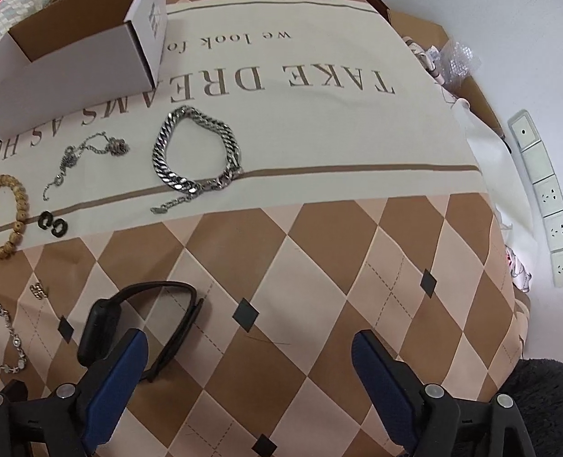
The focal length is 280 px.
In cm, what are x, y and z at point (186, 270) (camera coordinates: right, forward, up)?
(-5.4, 15.4, -2.4)

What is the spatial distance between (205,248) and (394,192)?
132 millimetres

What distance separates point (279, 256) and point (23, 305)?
188 mm

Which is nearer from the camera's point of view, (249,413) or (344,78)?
(249,413)

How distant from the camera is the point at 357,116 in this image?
0.199 metres

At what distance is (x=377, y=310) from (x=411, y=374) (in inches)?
3.32

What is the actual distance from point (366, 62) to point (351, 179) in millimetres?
135

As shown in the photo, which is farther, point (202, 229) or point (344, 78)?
point (344, 78)

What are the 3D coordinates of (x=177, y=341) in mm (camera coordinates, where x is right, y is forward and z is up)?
(-56, 137, -62)

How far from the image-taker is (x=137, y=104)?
0.184 metres

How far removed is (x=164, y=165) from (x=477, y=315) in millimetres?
249

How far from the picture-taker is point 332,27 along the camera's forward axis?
234mm

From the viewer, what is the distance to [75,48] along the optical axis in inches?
4.81

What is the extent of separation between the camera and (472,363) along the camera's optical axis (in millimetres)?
158

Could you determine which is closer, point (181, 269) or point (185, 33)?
point (181, 269)

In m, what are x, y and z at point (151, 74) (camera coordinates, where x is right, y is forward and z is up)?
(-0.094, 0.174, 0.121)

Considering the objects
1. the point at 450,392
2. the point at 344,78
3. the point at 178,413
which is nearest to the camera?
the point at 178,413

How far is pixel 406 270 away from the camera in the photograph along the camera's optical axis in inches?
6.70

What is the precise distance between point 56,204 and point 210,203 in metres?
0.120

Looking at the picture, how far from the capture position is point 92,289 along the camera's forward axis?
14.3cm

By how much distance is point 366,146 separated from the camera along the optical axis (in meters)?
0.192

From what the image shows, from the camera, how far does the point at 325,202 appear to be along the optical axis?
176mm

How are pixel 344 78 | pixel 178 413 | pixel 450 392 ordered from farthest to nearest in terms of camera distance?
1. pixel 344 78
2. pixel 450 392
3. pixel 178 413
